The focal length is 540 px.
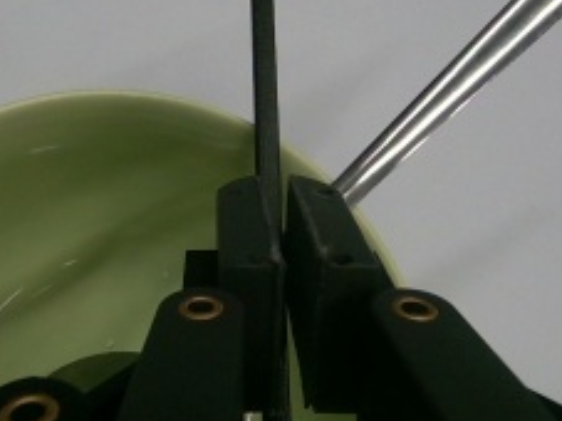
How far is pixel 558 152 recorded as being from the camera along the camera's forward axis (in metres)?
0.273

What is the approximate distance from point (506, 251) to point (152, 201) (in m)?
0.157

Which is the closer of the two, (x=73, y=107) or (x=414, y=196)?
(x=73, y=107)

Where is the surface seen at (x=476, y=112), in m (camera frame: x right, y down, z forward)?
(0.092, -0.047, 0.263)

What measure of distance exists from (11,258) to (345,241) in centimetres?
9.4

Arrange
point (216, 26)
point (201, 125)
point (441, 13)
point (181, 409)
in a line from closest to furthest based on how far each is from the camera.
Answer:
point (181, 409) < point (201, 125) < point (216, 26) < point (441, 13)

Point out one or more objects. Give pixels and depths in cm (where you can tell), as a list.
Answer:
- thin black stick [263, 48]
- silver tapered handle [469, 58]: 12.2 cm

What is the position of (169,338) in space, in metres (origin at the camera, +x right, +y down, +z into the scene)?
(-0.014, 0.015, 0.065)

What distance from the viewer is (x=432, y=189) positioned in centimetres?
23.4

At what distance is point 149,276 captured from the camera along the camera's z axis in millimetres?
156

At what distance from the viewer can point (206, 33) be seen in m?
0.225

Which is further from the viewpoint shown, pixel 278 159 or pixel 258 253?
pixel 278 159

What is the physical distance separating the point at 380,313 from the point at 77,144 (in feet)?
0.275

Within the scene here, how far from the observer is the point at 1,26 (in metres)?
0.191

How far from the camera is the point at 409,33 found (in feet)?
0.884

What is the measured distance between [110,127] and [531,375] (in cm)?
18.0

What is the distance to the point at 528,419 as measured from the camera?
2.23 inches

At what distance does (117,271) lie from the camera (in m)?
0.153
